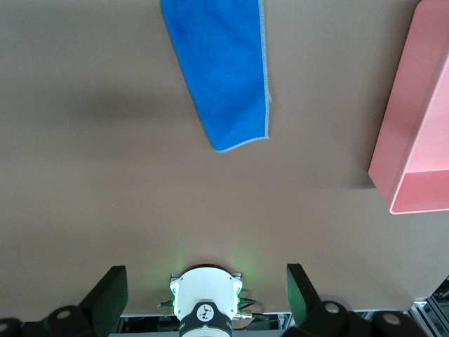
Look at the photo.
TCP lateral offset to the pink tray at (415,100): Right by 28.0 cm
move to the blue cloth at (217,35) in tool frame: Right by 0.2 cm, then up by 22.3 cm, then forward by 24.6 cm
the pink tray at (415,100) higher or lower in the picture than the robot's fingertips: Higher
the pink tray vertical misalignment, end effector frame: Up by 13.2 cm
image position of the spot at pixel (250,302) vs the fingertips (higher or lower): Lower
